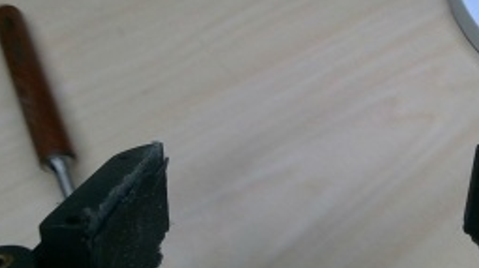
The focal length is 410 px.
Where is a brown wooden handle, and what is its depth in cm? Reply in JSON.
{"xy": [40, 109], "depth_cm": 21.1}
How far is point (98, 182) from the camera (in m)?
0.076
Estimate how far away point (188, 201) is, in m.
0.203
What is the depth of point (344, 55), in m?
0.250
